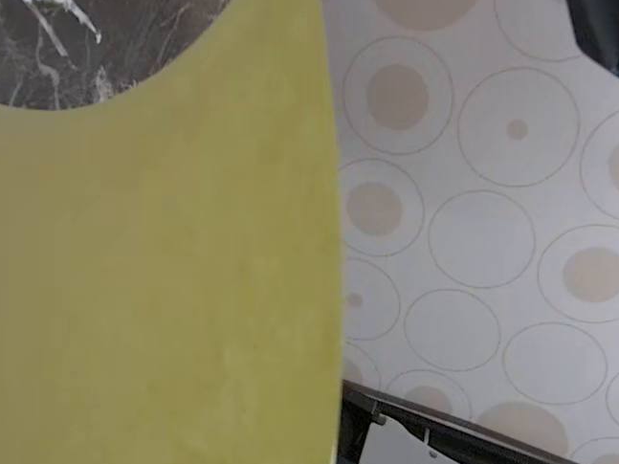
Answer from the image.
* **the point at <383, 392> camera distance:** 777 millimetres
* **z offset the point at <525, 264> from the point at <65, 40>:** 379 millimetres
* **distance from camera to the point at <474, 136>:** 604 millimetres
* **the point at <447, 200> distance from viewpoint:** 641 millimetres
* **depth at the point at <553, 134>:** 581 millimetres
